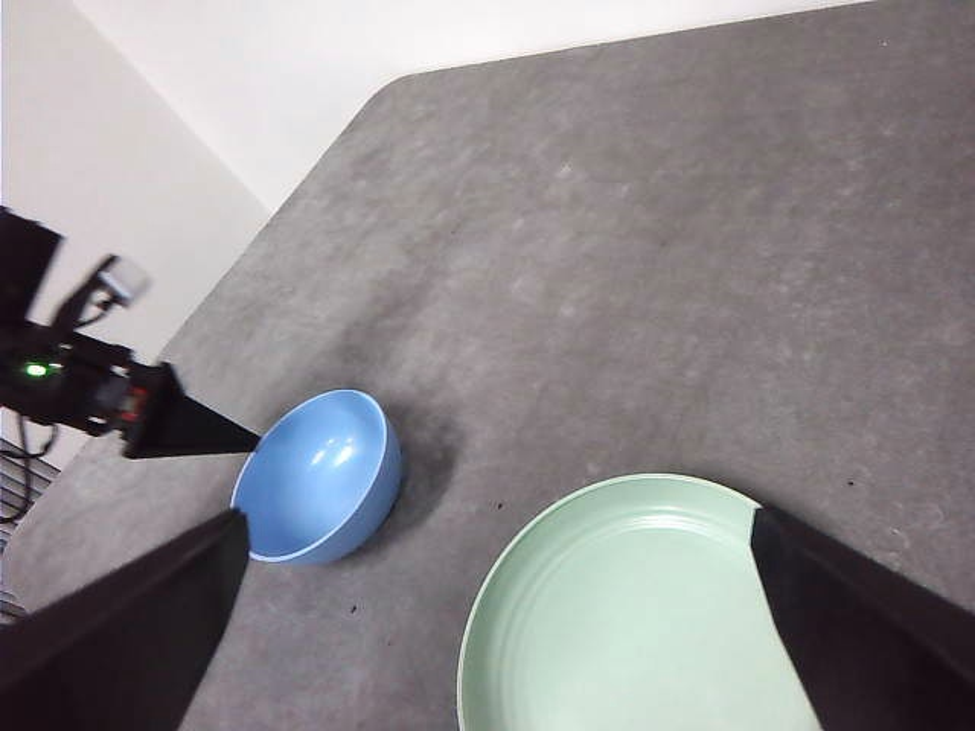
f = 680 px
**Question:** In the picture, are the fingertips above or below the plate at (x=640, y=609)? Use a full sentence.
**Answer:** In the picture, the fingertips are above the plate at (x=640, y=609).

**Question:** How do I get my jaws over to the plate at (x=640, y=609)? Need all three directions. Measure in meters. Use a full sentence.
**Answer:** To land the fingertips on the plate, translate the gripper 0.076 m to the right, 0.188 m down and 0.196 m forward.

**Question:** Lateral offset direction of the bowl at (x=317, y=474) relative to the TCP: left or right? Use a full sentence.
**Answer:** Relative to my fingers, the bowl is on my left.

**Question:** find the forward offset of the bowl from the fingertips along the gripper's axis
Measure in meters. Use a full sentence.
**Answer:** Ignoring sideways offset, the bowl is ahead of the fingertips along the gripper's pointing direction by 0.368 m.

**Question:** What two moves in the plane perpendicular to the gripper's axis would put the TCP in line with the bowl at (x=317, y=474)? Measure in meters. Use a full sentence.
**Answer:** Aligning the claw with the bowl at (x=317, y=474) in the gripper frame takes 0.143 m to the left and 0.205 m down.

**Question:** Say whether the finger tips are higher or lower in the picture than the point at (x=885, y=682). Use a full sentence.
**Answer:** In the picture, the finger tips appear higher than the point at (x=885, y=682).

